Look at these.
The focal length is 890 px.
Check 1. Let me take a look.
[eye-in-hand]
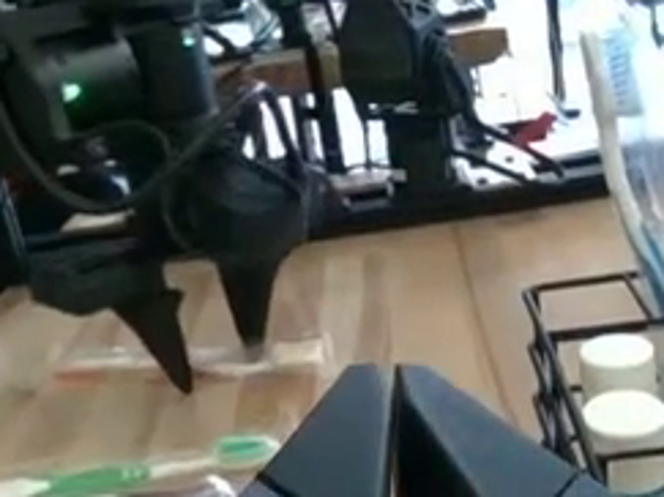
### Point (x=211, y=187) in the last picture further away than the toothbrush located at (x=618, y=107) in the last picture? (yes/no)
yes

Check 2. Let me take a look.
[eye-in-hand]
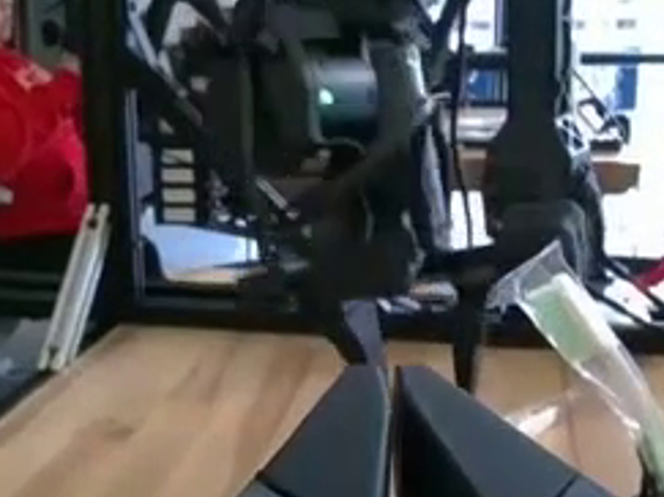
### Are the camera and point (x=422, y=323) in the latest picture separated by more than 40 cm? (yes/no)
yes

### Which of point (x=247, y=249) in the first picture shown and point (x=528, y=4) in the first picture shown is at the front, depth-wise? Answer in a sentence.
Comparing point (x=247, y=249) in the first picture shown and point (x=528, y=4) in the first picture shown, the smaller distance from the camera belongs to point (x=247, y=249) in the first picture shown.

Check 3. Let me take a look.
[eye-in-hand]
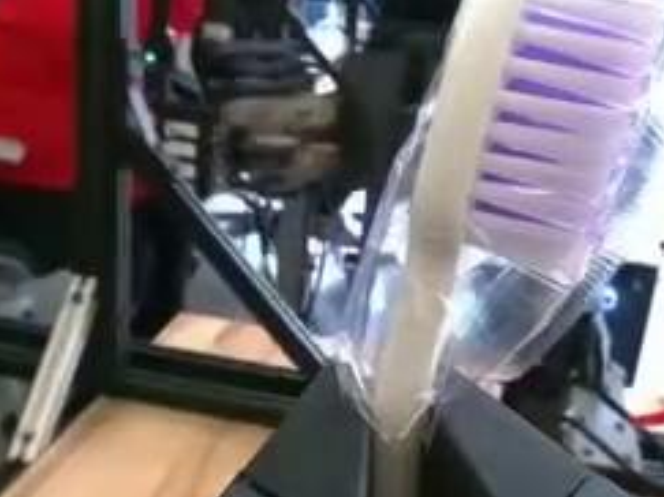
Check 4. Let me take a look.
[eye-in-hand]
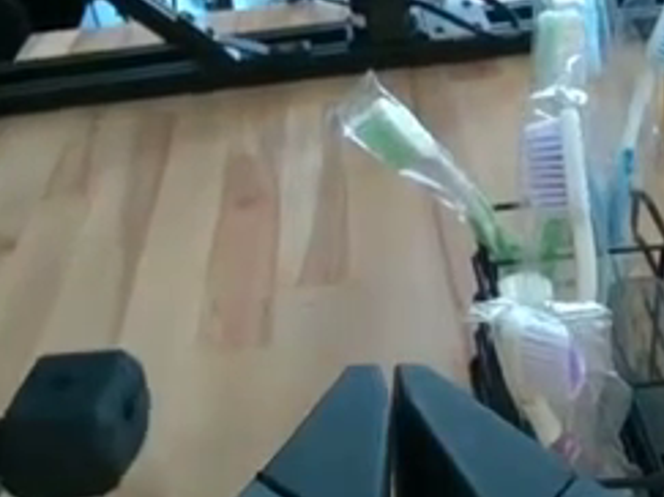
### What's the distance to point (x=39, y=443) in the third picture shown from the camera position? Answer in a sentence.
The z-distance from the camera to point (x=39, y=443) in the third picture shown is 65.8 cm.

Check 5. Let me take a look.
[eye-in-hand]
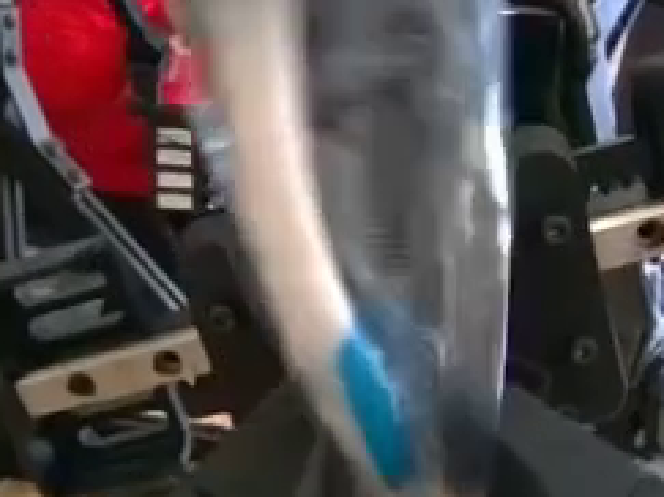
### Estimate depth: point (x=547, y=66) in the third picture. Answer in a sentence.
Point (x=547, y=66) in the third picture has a depth from the camera of 9.4 cm.

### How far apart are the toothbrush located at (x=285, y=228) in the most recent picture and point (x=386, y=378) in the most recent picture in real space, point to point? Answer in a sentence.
The distance from the toothbrush located at (x=285, y=228) in the most recent picture to point (x=386, y=378) in the most recent picture is 1.8 cm.

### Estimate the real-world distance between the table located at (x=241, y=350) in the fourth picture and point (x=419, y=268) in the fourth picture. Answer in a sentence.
A straight line from the table located at (x=241, y=350) in the fourth picture to point (x=419, y=268) in the fourth picture would be 11.4 cm long.

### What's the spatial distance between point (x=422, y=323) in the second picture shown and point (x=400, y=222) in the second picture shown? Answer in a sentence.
The Euclidean distance from point (x=422, y=323) in the second picture shown to point (x=400, y=222) in the second picture shown measures 31.5 cm.

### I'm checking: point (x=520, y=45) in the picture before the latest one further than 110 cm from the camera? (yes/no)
no

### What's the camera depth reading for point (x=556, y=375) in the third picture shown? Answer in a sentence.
Seen from the camera, point (x=556, y=375) in the third picture shown lies at a depth of 66.5 cm.

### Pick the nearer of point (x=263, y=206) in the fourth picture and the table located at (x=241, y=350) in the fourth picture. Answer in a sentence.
Of point (x=263, y=206) in the fourth picture and the table located at (x=241, y=350) in the fourth picture, the shallower in depth is the table located at (x=241, y=350) in the fourth picture.

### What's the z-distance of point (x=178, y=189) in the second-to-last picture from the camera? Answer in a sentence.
The distance from the camera to point (x=178, y=189) in the second-to-last picture is 61.5 cm.

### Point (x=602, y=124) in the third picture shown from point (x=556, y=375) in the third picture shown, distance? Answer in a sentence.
The distance separating point (x=602, y=124) in the third picture shown and point (x=556, y=375) in the third picture shown is roughly 59.7 cm.

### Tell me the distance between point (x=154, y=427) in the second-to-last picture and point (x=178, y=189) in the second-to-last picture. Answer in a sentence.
The distance separating point (x=154, y=427) in the second-to-last picture and point (x=178, y=189) in the second-to-last picture is roughly 22.3 cm.

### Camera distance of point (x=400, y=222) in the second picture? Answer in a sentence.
Along the camera's viewing axis, point (x=400, y=222) in the second picture is 41.7 cm out.

